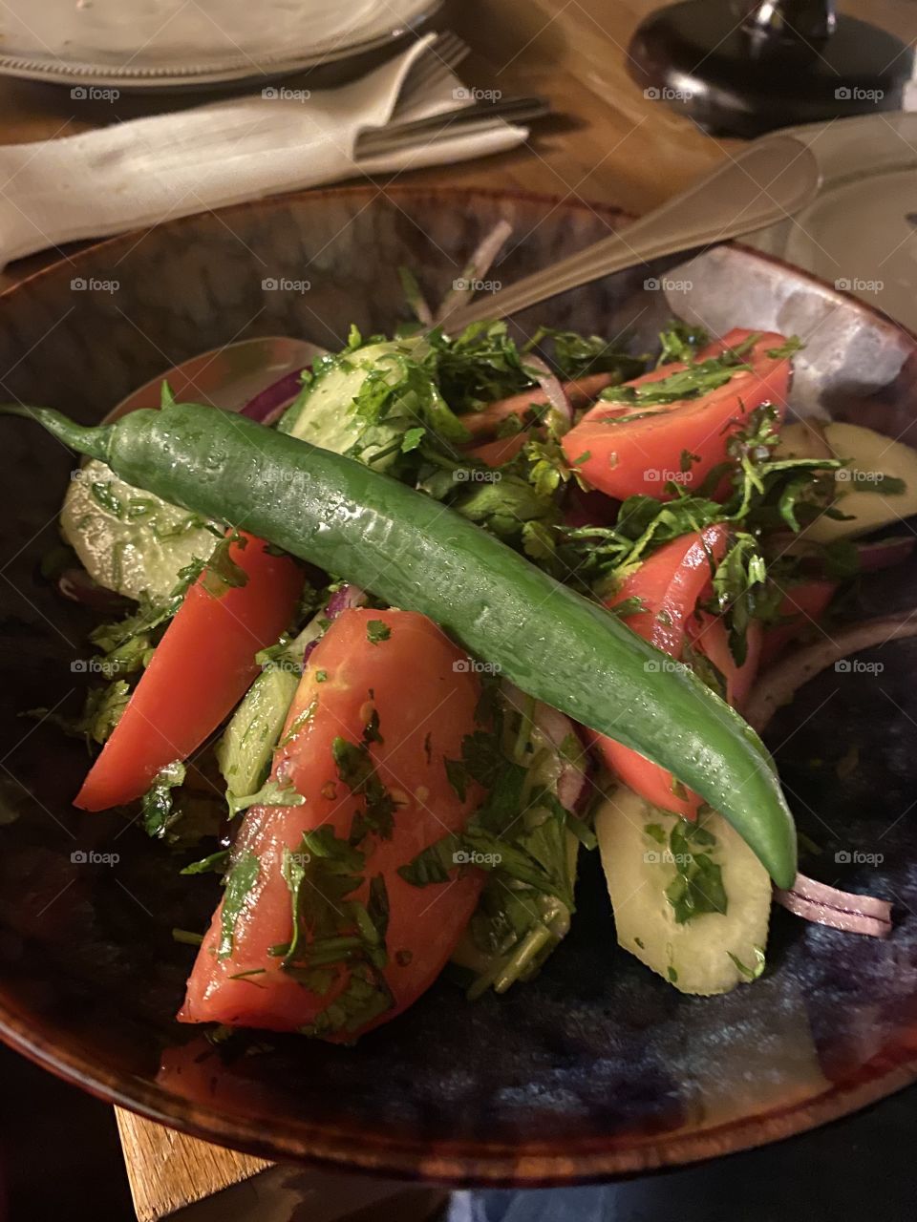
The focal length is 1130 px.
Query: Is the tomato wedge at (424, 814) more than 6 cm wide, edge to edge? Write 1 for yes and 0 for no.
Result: 0
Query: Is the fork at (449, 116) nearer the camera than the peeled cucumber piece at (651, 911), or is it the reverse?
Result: The peeled cucumber piece sits closer.
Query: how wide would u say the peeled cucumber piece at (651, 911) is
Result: Approximately 2.4 cm.
